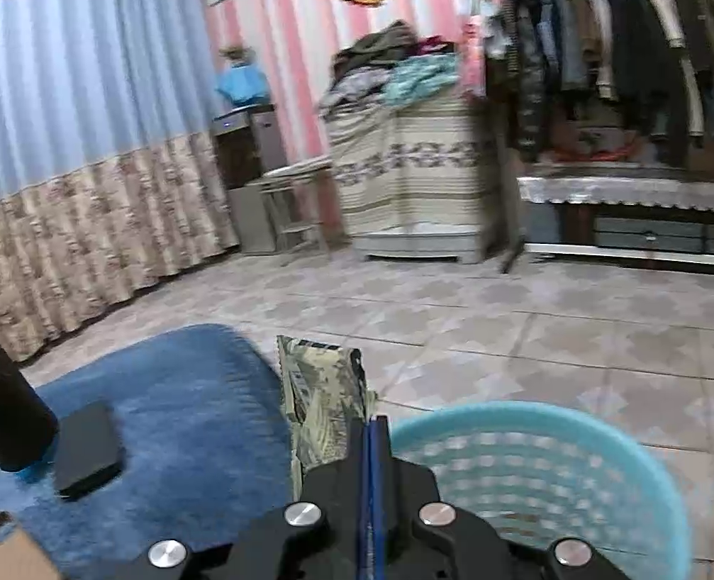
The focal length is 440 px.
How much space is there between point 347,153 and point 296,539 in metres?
2.204

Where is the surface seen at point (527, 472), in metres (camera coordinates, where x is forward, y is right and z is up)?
(0.319, 0.141, -0.149)

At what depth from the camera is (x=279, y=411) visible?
1.490 feet

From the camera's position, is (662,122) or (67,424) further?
(662,122)

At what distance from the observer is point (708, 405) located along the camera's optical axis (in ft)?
2.665

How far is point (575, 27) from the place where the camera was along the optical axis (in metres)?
1.275

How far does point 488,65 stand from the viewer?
158.7 centimetres

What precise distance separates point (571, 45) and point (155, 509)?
1.757 m

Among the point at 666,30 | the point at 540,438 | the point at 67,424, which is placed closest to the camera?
the point at 540,438

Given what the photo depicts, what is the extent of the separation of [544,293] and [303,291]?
113.6 centimetres

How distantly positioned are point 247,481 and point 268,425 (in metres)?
0.101

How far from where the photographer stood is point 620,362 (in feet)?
3.563

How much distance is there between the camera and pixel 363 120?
1996 millimetres

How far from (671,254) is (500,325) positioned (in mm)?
892

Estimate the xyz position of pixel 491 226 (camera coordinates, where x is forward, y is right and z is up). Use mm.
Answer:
(2041, 648, 311)

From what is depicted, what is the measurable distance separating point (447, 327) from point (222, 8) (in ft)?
9.457

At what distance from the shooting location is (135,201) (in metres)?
2.573

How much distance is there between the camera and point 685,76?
43.77 inches

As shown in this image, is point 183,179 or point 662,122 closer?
point 662,122

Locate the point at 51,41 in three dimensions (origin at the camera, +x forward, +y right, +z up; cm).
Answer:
(187.0, -187.4, 155.5)

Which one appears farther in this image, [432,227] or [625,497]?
[432,227]

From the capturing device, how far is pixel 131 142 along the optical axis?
8.155ft

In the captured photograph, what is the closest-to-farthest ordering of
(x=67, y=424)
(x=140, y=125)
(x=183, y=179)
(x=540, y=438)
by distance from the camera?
(x=540, y=438) → (x=67, y=424) → (x=140, y=125) → (x=183, y=179)
